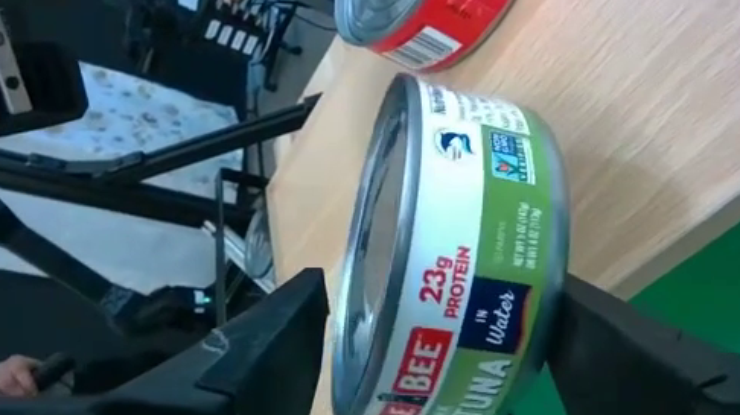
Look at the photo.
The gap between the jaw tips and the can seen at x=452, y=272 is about 2.3 centimetres.
